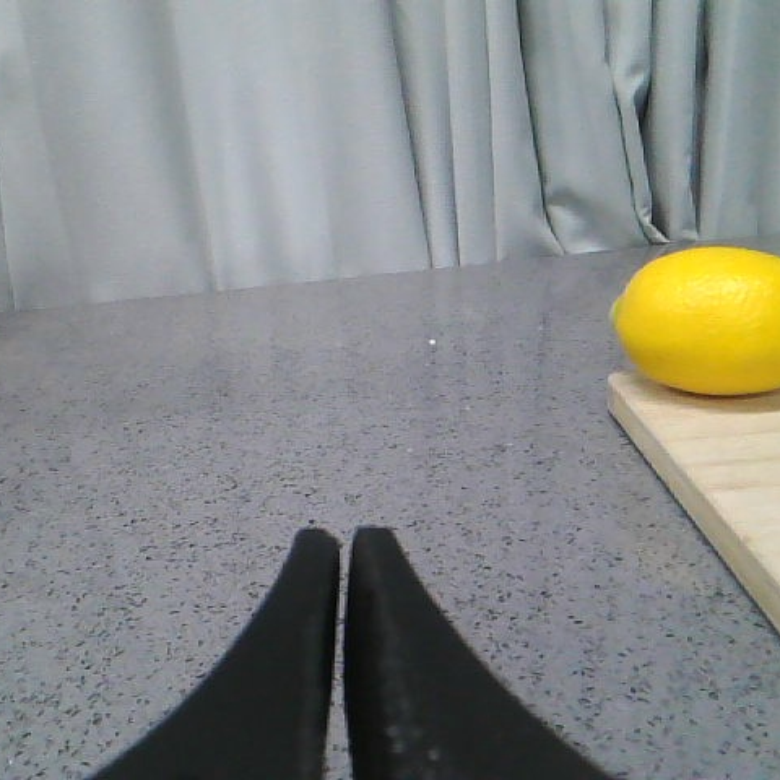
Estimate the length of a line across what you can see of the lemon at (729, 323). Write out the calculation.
Real span ≈ 6.2 cm
Edge pixels: (729, 247), (729, 395)
Apparent span = 395 - 247 = 148 px
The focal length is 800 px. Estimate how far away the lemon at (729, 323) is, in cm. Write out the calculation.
Depth = focal length · real span / apparent span = 800 · 6.2 / 148 = 33.5 cm
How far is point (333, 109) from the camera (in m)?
0.673
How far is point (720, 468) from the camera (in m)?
0.296
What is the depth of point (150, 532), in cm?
33.5
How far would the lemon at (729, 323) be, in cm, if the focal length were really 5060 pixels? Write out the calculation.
Depth = focal length · real span / apparent span = 5060 · 6.2 / 148 = 212.0 cm
